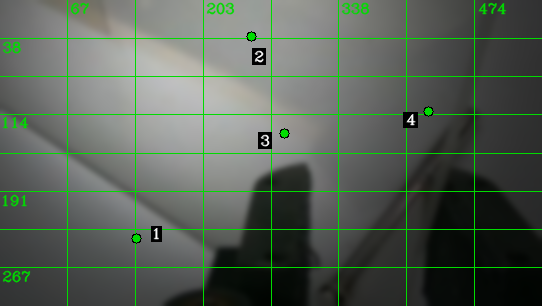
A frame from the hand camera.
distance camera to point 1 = 159 millimetres.
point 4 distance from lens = 165 millimetres.
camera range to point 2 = 189 millimetres.
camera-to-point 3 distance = 170 millimetres.
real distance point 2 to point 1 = 72 millimetres.
